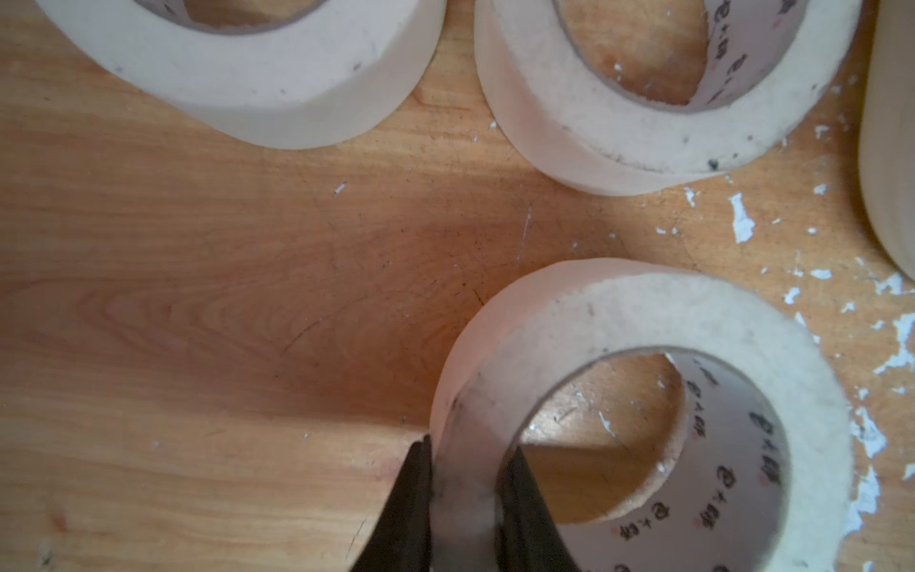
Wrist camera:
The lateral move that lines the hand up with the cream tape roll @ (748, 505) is 8.3 cm to the right.
